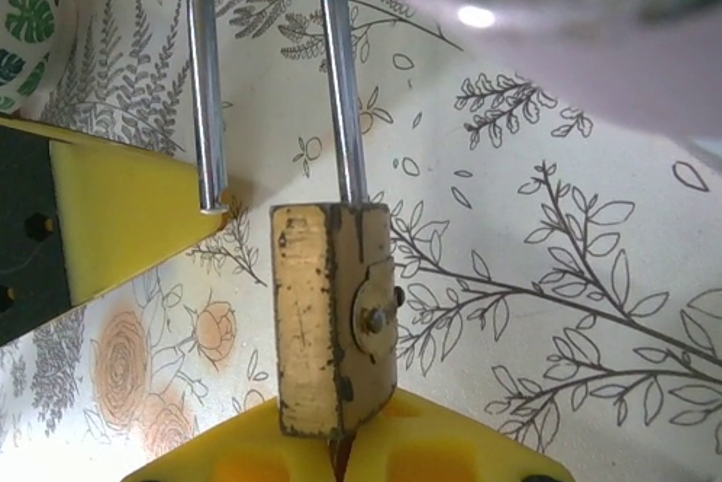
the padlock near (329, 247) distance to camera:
3 in
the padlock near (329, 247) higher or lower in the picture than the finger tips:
higher
